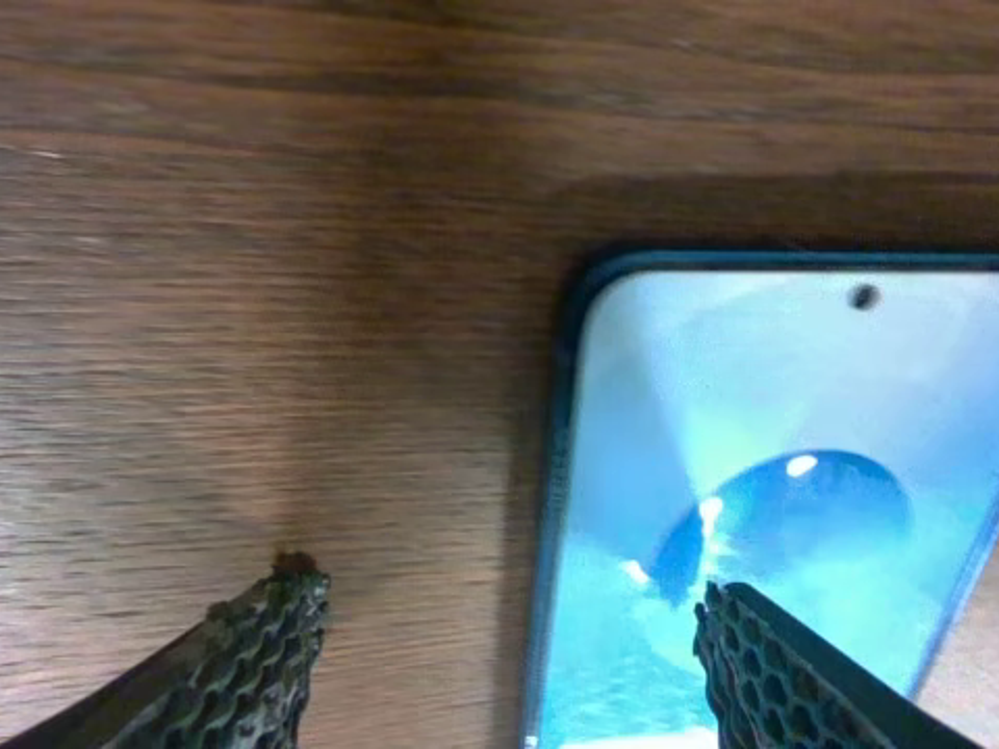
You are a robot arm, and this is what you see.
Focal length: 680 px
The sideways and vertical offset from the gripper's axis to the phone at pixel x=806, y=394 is 1.5 inches to the right and 1.2 inches up.
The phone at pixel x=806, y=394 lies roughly 2.0 inches from the fingertips.
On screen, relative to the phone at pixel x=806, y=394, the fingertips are lower.
